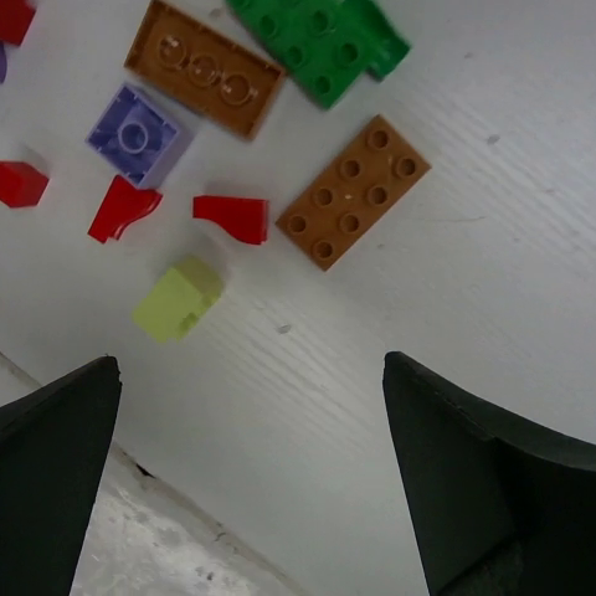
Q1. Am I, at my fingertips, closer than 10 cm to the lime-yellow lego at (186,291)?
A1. yep

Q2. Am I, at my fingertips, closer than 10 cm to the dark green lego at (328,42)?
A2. nope

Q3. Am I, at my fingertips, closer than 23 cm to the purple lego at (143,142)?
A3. yep

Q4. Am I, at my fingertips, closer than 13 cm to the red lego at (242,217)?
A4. yep

